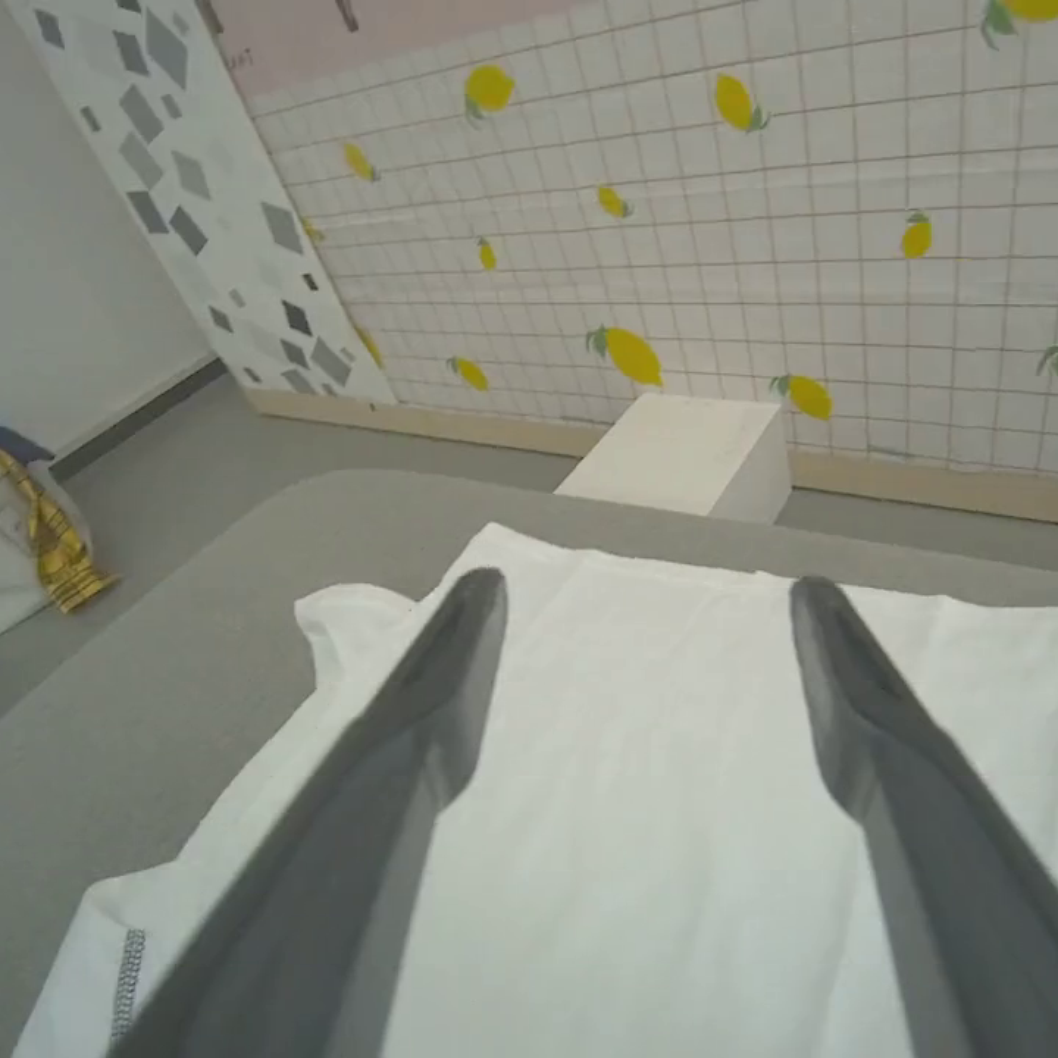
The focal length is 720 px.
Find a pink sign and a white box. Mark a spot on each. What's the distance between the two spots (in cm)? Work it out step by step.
Pink sign: at (293, 41), depth ≈ 92.7 cm
White box: at (691, 453), depth ≈ 89.6 cm
Gap across the image ≈ 75.3 cm
Depth gap = 92.7 - 89.6 = 3.1 cm
Distance = sqrt(gap across the image^2 + depth gap^2) = sqrt(75.3^2 + 3.1^2) = 75.4 cm
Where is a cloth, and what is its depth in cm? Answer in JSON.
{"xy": [645, 883], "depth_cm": 28.4}
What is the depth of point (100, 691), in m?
0.477
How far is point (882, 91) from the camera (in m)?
0.649
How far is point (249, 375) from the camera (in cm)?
158.9
